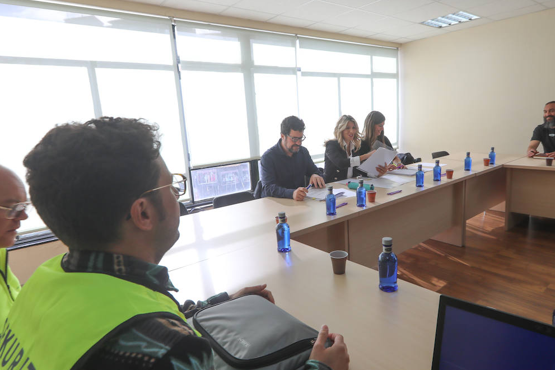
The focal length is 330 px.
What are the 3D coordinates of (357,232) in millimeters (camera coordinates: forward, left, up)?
(2352, -581, -339)

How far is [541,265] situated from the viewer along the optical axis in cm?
282

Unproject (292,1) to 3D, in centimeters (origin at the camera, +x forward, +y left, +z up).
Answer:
(388, -19, 216)

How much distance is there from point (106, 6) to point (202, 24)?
3.64 ft

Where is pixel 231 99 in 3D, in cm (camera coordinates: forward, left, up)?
(473, 62, 120)

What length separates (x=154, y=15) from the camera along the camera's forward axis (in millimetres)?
3983

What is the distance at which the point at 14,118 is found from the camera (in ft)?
11.3

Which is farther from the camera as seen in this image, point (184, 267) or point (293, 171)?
point (293, 171)

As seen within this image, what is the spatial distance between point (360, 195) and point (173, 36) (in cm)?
323

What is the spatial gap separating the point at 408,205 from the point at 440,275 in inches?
27.2

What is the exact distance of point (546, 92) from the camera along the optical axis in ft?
15.4

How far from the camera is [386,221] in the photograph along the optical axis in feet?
8.45

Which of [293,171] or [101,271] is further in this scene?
[293,171]

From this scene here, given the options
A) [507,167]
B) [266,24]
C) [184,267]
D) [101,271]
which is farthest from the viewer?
[266,24]

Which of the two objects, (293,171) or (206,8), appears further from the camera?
(206,8)

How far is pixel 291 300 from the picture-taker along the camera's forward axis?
48.0 inches

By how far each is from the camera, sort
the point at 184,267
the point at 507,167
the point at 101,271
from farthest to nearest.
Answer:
the point at 507,167 > the point at 184,267 > the point at 101,271

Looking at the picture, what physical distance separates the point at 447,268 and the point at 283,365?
2680 millimetres

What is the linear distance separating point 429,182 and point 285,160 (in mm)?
1314

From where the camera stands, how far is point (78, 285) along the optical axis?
0.59m

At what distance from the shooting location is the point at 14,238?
1.15 metres

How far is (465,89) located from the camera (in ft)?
18.5

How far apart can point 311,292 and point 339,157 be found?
226 cm
